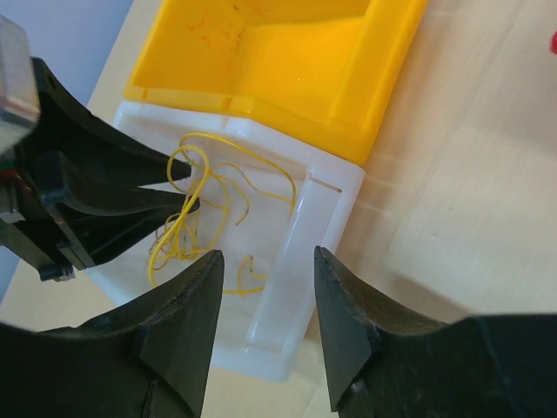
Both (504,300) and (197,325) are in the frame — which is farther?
(504,300)

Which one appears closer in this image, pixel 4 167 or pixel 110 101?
pixel 4 167

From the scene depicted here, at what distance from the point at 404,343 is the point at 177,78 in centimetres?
26.3

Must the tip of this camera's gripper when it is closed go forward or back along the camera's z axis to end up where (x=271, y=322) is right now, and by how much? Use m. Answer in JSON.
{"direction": "forward", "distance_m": 0.025}

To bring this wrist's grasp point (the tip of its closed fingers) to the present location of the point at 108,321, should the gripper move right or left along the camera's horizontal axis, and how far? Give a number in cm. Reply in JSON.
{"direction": "left", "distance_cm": 3.1}

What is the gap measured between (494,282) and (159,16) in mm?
265

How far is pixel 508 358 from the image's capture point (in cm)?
3.1

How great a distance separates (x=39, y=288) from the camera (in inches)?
18.14

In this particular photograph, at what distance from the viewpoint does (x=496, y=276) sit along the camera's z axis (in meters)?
0.154

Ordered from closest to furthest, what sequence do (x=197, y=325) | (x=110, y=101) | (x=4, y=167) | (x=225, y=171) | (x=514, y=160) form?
(x=197, y=325), (x=4, y=167), (x=514, y=160), (x=225, y=171), (x=110, y=101)

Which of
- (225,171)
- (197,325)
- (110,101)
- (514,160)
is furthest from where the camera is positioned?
(110,101)

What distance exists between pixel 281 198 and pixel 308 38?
0.406 feet

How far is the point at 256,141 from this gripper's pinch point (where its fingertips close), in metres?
0.055

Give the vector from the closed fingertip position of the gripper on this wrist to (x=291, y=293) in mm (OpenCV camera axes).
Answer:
(11, 22, 26)

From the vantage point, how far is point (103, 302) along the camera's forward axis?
1.157 ft

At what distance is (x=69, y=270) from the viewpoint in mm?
196

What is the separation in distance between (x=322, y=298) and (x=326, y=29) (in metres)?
0.204

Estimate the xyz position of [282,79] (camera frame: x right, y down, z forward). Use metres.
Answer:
(0.002, -0.101, 0.263)

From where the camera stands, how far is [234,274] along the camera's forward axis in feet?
0.806

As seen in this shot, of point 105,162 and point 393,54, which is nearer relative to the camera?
point 393,54

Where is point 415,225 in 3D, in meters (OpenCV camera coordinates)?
(0.071, 0.008, 0.181)

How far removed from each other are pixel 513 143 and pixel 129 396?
0.601 ft

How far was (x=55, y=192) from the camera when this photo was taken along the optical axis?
0.466 feet

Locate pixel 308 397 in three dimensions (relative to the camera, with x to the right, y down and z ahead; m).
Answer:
(0.016, 0.106, 0.194)

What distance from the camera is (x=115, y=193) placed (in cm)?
17.8

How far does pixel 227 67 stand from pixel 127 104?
0.088 meters

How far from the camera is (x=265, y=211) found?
0.790 feet
